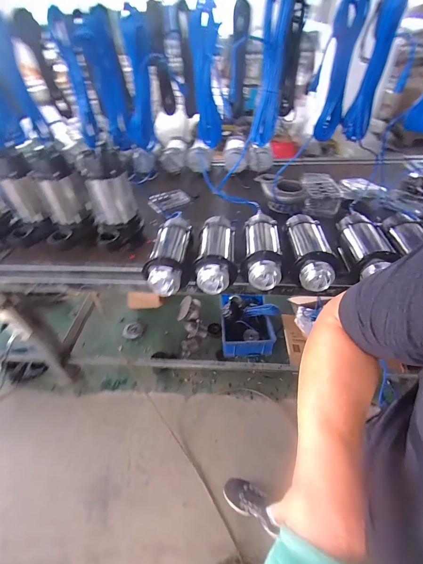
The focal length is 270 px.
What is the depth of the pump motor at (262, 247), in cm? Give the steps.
Opposite edges: (261, 212), (260, 291)
Actual size ~ 26.2 cm
Size in the image = sqrt((261 - 260)**2 + (291 - 212)**2) = 79 px
Distance = focal length * actual size / size in the image = 270 * 26.2 / 79 = 89.5 cm
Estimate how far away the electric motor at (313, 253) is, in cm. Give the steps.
Opposite edges: (300, 213), (320, 292)
Actual size ~ 26.2 cm
Size in the image = sqrt((320 - 300)**2 + (292 - 213)**2) = 81 px
Distance = focal length * actual size / size in the image = 270 * 26.2 / 81 = 87.3 cm
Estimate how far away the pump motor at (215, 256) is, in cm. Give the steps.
Opposite edges: (215, 216), (215, 295)
Actual size ~ 26.0 cm
Size in the image = 295 - 216 = 79 px
Distance = focal length * actual size / size in the image = 270 * 26.0 / 79 = 88.9 cm
